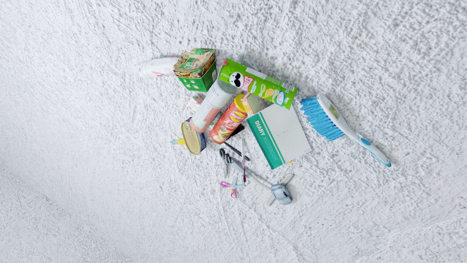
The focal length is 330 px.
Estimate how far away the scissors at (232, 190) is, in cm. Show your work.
Opposite edges: (221, 181), (236, 196)
Actual span across the view ~ 9.3 cm
Apparent span = sqrt((236 - 221)**2 + (196 - 181)**2) = 21 px
Depth = focal length * actual span / apparent span = 330 * 9.3 / 21 = 146.1 cm
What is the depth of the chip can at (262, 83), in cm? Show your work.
Opposite edges: (221, 67), (293, 98)
Actual span across the view ~ 23.3 cm
Apparent span = sqrt((293 - 221)**2 + (98 - 67)**2) = 78 px
Depth = focal length * actual span / apparent span = 330 * 23.3 / 78 = 98.6 cm
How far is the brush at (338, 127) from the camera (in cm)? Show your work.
Opposite edges: (317, 94), (389, 167)
Actual span across the view ~ 30.1 cm
Apparent span = sqrt((389 - 317)**2 + (167 - 94)**2) = 103 px
Depth = focal length * actual span / apparent span = 330 * 30.1 / 103 = 96.4 cm
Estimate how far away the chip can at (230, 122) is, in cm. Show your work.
Opposite edges: (244, 94), (211, 138)
Actual span across the view ~ 19.1 cm
Apparent span = sqrt((244 - 211)**2 + (138 - 94)**2) = 55 px
Depth = focal length * actual span / apparent span = 330 * 19.1 / 55 = 114.6 cm
